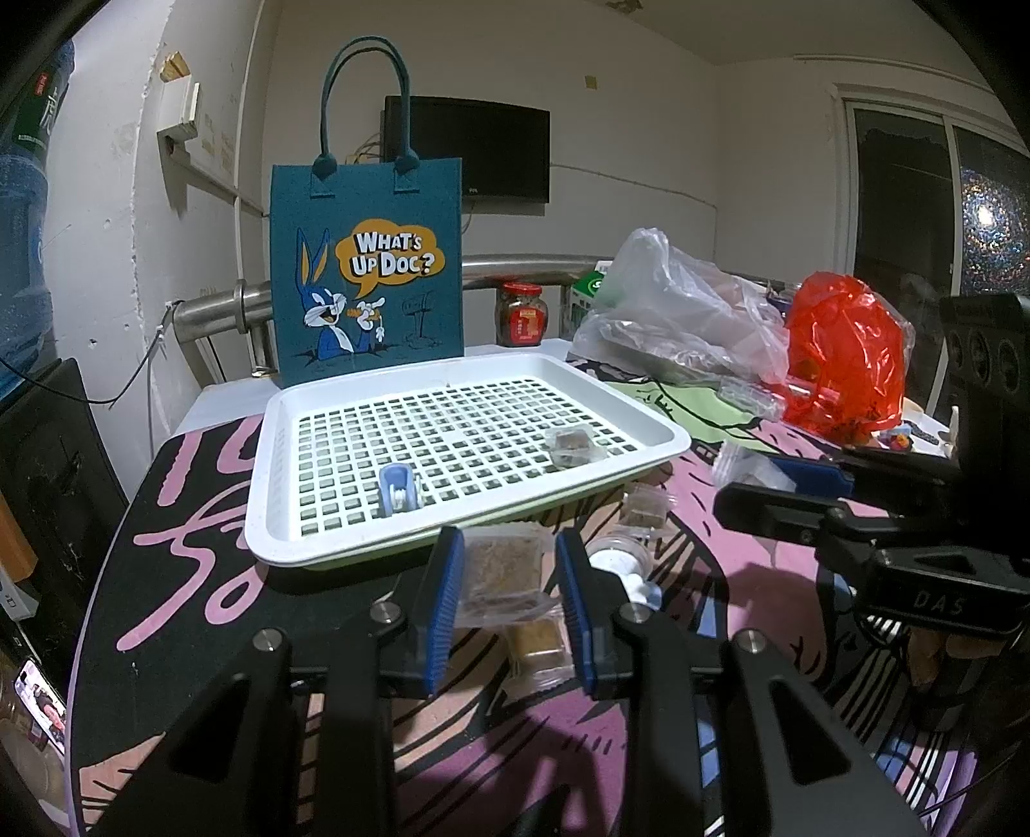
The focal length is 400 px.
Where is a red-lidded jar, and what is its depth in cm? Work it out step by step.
Position in the image: (520, 312)
Endpoints: (495, 313), (547, 313)
Span in pixels = 547 − 495 = 52 px
Real span ≈ 8.6 cm
Distance from the camera = focal length × real span / span in pixels = 400 × 8.6 / 52 = 66.2 cm
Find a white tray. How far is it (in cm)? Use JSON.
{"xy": [467, 422], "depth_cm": 35.9}
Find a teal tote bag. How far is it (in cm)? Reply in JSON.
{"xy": [366, 242], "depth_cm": 44.7}
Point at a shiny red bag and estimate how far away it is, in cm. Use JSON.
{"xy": [845, 385], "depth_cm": 34.4}
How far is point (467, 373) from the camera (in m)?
0.44
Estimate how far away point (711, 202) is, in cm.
211.2
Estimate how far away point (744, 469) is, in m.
0.15
